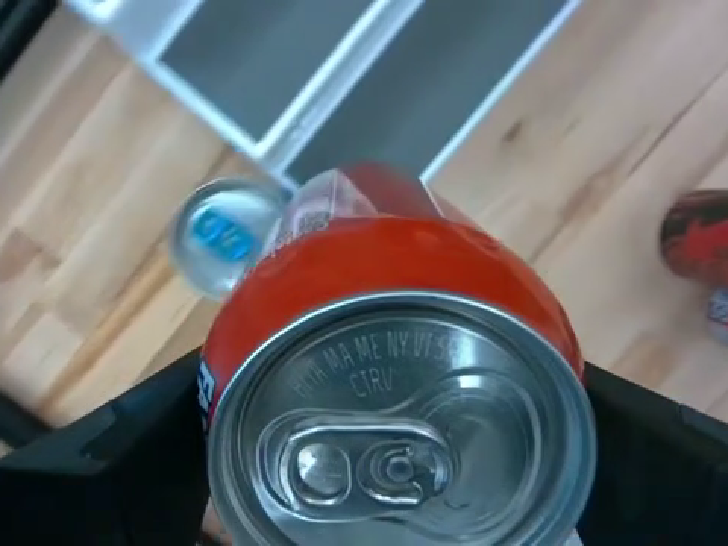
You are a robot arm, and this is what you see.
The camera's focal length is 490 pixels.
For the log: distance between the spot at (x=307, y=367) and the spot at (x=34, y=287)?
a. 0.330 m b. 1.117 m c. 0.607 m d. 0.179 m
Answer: a. 0.330 m
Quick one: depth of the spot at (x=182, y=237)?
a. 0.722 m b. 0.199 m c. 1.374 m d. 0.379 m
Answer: b. 0.199 m
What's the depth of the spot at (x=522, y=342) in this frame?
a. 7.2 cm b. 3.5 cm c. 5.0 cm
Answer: a. 7.2 cm
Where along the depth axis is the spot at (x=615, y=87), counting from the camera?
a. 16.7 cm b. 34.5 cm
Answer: b. 34.5 cm
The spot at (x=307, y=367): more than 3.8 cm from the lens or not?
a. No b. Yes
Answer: b. Yes
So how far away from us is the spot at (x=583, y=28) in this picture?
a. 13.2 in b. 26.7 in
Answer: a. 13.2 in
